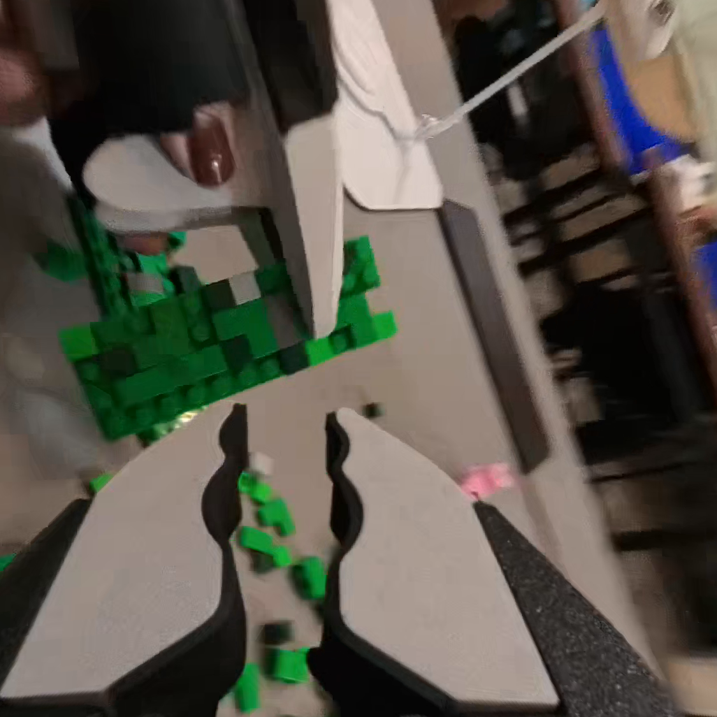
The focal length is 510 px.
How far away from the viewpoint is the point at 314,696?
0.188 metres

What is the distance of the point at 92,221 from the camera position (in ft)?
0.596

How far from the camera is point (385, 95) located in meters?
0.439

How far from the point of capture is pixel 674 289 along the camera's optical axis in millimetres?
1634

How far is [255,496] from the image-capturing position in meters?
0.199

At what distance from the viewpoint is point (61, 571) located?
2.67 inches

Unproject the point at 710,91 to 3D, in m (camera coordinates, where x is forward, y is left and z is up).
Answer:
(0.340, -0.182, 0.135)

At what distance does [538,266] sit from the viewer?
199.7 cm

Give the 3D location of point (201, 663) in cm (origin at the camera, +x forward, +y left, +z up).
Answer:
(6.0, 2.1, -4.1)

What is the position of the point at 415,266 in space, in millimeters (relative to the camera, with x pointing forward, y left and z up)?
(409, -36, 62)

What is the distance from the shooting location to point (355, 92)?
39.7 centimetres

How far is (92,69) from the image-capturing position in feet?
0.364
